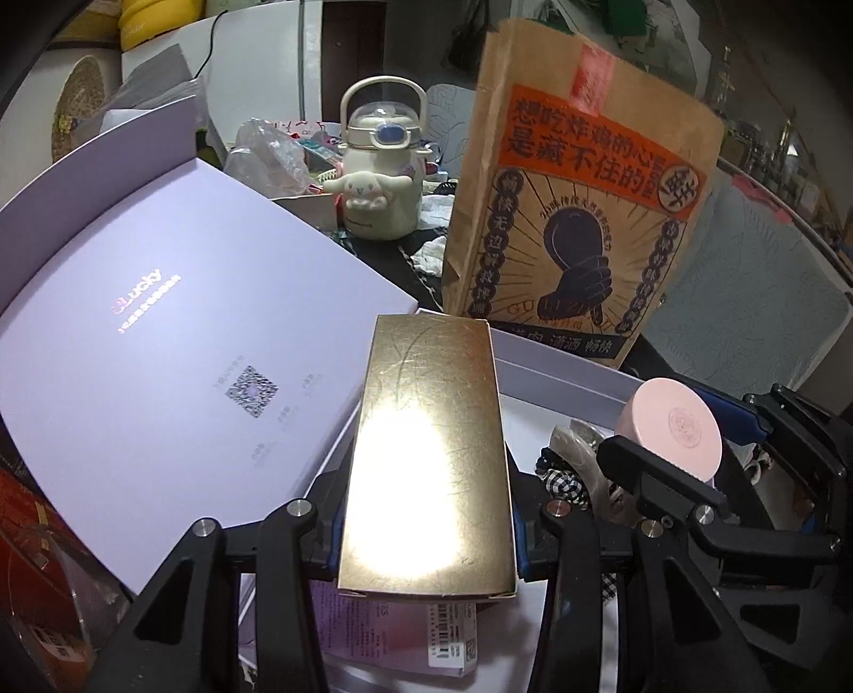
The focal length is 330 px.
1. From the camera's point of view, which is nearer: the cream kettle-shaped bottle or the gold box?
The gold box
2. For a 2 centimeters opening, is the gold box narrow enough? Reply YES or NO.
NO
3. Please give distance of the gold box located at <427, 521> from the cream kettle-shaped bottle located at <380, 184>. (Unit: cm)
30.9 centimeters
